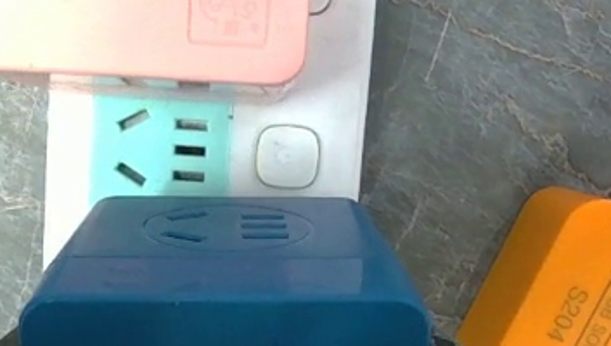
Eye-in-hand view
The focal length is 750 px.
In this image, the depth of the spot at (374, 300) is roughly 0.11 metres.
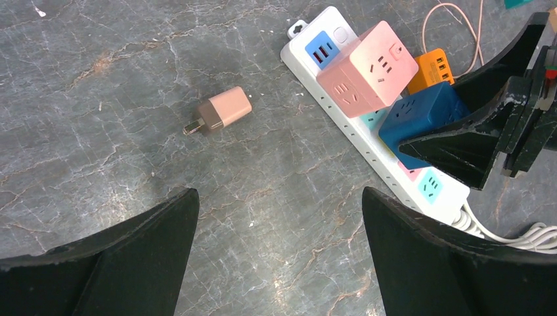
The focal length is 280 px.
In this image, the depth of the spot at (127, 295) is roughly 0.08 metres.
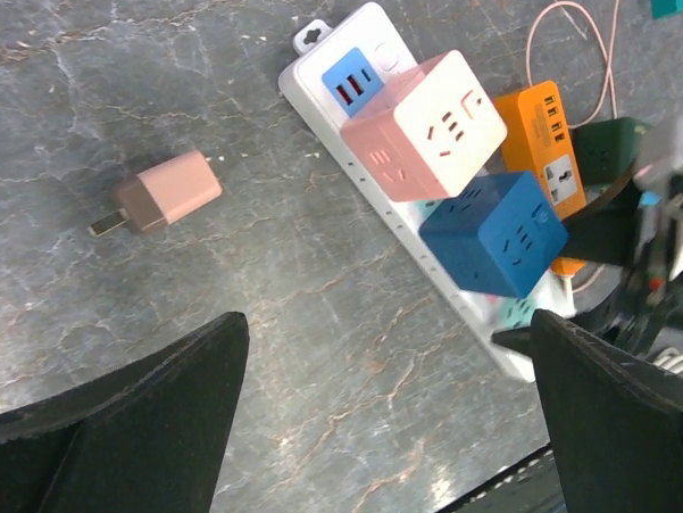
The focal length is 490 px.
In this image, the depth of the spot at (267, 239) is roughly 0.31 metres.
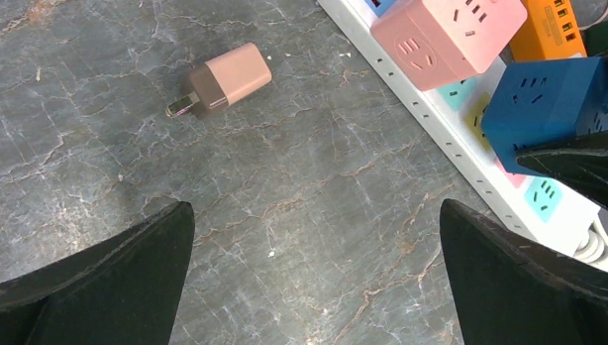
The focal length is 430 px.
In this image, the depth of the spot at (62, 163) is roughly 0.25 metres.
